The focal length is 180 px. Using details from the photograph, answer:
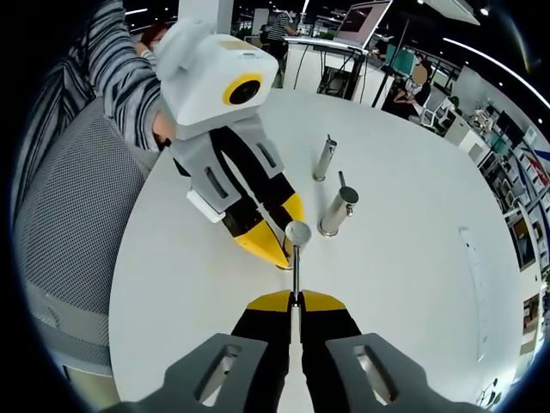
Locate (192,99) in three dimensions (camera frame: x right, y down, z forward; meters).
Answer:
(-0.052, -0.062, 0.078)

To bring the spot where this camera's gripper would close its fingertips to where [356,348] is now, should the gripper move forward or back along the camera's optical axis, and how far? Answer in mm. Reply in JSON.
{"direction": "back", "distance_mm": 77}

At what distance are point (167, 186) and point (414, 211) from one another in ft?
1.265

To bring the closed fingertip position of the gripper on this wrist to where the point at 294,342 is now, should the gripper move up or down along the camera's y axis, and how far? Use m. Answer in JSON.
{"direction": "down", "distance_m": 0.061}

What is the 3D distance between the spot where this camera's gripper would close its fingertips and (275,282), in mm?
48

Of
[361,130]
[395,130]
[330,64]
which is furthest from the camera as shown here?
[330,64]

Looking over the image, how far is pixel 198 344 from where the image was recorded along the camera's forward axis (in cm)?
12.3

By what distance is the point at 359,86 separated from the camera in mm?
1510

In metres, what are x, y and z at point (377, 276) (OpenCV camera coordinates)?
(0.107, 0.077, 0.185)

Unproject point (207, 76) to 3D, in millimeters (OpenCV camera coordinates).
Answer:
(-41, -70, 69)

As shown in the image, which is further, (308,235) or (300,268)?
(300,268)

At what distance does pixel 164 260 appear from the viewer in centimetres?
16.3

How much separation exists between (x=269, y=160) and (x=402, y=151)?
366mm

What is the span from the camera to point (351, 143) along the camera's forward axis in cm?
32.3

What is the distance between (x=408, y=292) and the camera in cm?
17.5

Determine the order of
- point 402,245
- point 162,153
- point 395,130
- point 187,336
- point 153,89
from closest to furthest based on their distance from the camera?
point 153,89, point 187,336, point 402,245, point 162,153, point 395,130

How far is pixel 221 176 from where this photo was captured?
124mm

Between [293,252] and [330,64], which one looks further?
[330,64]

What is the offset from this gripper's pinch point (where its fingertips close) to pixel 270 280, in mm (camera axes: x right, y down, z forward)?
(-20, 8, 46)

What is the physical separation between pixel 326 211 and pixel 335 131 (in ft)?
0.673

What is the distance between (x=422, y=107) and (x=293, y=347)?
255.9 cm

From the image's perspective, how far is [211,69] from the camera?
0.067 meters

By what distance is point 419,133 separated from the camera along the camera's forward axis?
1.501 ft

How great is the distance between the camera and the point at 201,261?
0.171 meters

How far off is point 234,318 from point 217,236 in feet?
0.294

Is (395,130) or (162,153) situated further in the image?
(395,130)

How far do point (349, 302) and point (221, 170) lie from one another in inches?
6.86
